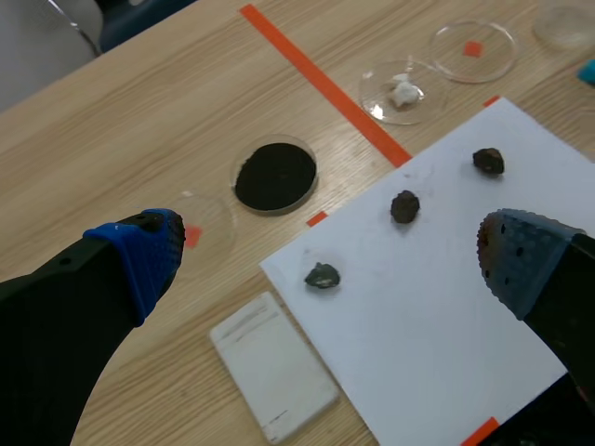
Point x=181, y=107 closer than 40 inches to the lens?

yes

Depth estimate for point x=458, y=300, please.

295 millimeters

